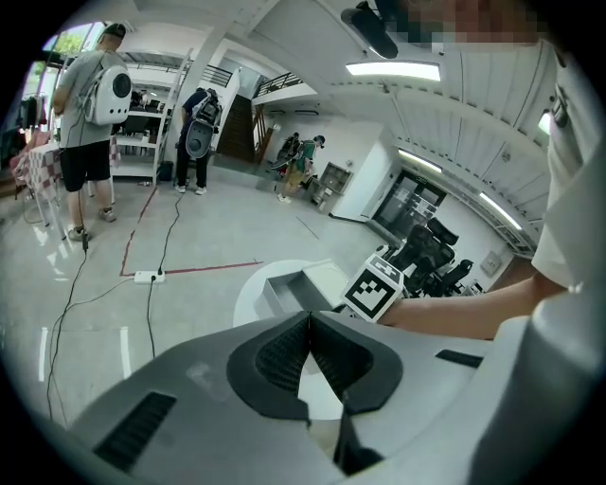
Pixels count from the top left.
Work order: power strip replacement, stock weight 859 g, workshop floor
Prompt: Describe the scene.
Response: A fisheye view from a gripper shows a bright indoor workspace with a pale, shiny floor and white walls. Several people stand in the background, some wearing backpacks, near shelves and a table with a checked cloth. Closer in, an arm reaches in from the right beside a cube with a black and white marker and an open grey box.

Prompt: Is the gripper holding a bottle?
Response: No, it isn't.

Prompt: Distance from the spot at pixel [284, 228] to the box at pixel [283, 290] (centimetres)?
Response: Approx. 177.2 centimetres

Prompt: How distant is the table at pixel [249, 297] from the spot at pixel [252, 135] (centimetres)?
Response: Approx. 580.3 centimetres

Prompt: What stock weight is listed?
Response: 859 g

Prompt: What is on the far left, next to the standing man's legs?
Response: A table with a checked cloth

